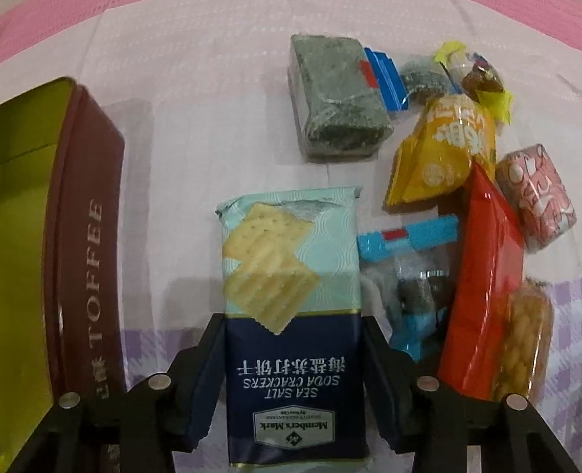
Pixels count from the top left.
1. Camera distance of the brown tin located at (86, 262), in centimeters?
10.3 centimeters from the camera.
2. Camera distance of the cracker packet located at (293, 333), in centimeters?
10.5 centimeters from the camera.
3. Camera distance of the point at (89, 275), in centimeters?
10.5 centimeters from the camera.
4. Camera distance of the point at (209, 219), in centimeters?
13.7 centimeters from the camera.
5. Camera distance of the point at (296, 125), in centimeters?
14.9 centimeters from the camera.
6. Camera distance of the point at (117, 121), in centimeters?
15.1 centimeters from the camera.
